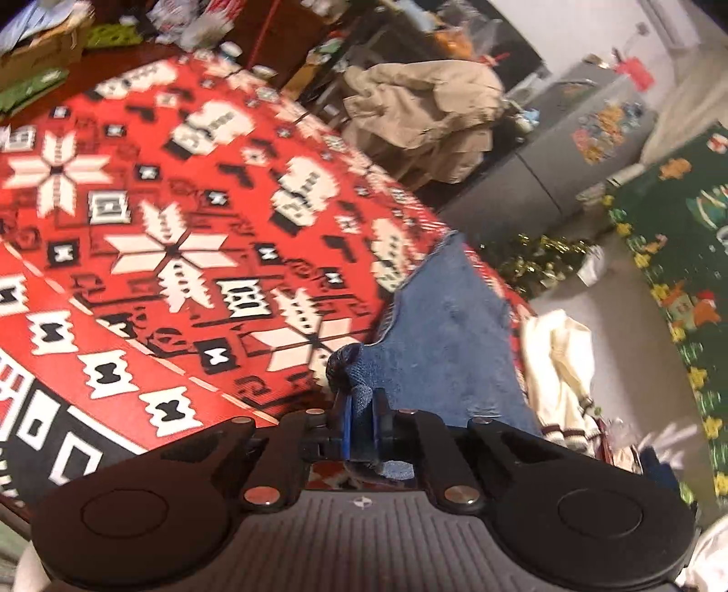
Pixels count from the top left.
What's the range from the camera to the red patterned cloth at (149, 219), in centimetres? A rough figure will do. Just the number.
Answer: 21
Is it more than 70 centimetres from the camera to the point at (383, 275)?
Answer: No.
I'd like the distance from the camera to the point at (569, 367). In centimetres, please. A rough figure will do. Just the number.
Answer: 50
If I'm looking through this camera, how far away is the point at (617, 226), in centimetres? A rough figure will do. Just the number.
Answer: 115
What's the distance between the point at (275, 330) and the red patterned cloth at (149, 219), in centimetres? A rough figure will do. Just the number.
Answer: 13
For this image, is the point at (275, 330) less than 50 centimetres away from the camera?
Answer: Yes.
